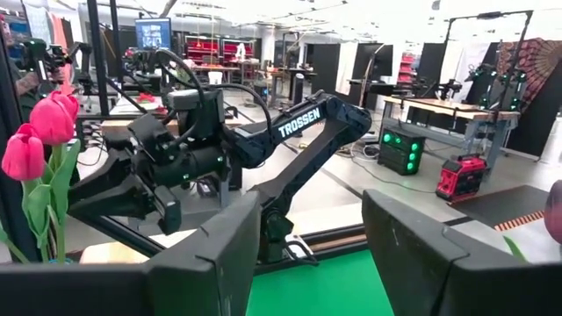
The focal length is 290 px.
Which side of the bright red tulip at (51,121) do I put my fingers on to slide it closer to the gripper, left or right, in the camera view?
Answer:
left
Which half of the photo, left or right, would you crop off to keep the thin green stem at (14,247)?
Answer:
right
